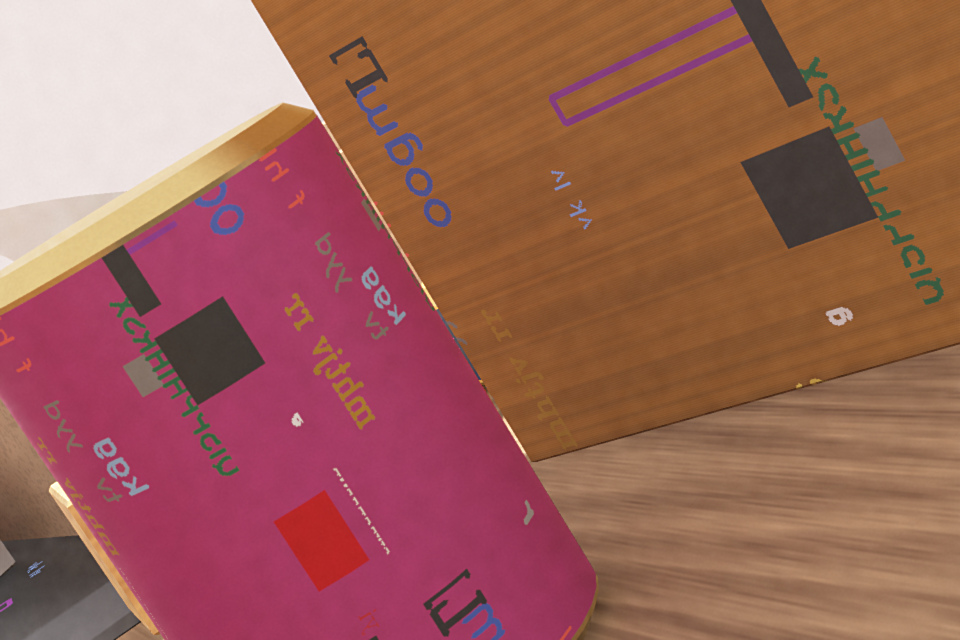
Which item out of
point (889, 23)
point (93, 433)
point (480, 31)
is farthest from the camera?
point (480, 31)

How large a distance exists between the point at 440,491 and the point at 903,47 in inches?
4.68

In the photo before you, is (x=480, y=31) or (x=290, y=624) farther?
(x=480, y=31)

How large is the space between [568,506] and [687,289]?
0.055 metres

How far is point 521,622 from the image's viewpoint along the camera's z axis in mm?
286

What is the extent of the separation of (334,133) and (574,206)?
0.212 feet

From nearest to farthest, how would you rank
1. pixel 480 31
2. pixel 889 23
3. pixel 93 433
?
pixel 93 433 → pixel 889 23 → pixel 480 31

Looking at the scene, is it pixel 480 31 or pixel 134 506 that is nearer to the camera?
pixel 134 506

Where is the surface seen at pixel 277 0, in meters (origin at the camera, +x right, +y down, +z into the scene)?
(-0.047, -0.073, 0.382)

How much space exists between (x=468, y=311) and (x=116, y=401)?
0.143 metres

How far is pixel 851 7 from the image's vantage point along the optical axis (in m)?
0.308

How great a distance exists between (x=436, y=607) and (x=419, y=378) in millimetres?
39

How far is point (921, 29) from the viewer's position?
0.994 ft

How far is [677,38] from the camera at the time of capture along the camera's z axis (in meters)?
0.331

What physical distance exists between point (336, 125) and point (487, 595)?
0.482 feet

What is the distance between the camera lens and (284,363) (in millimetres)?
269

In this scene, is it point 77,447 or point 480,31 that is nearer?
point 77,447

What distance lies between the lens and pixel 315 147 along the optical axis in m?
0.284

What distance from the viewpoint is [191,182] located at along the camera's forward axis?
0.870 ft

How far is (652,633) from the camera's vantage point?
290 millimetres

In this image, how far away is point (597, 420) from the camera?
1.291 ft

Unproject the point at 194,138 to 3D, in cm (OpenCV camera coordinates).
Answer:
(-56.9, -36.2, 331.5)

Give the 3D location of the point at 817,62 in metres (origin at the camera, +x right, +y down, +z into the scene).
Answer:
(0.064, -0.049, 0.317)
